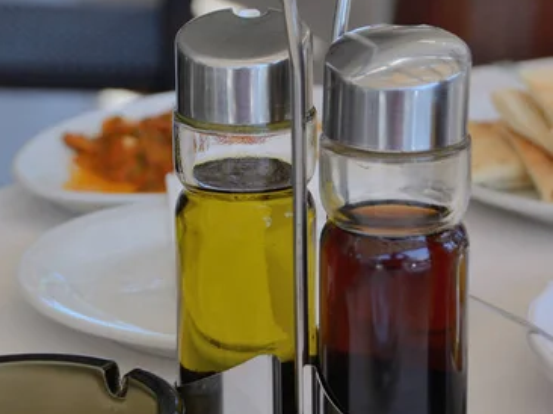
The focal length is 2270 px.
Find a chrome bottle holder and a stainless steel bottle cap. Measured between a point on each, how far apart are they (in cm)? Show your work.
Chrome bottle holder: pixel (259, 387), depth ≈ 80.4 cm
Stainless steel bottle cap: pixel (396, 89), depth ≈ 73.8 cm
Difference in the image plane ≈ 11.2 cm
Depth difference = 80.4 - 73.8 = 6.6 cm
Total distance = √(difference in the image plane² + depth difference²) = √(11.2² + 6.6²) = 13.0 cm
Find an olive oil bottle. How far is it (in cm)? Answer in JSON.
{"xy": [237, 240], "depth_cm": 80.5}
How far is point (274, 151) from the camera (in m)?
0.796
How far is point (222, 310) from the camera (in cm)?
81.1
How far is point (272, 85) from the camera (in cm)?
77.4
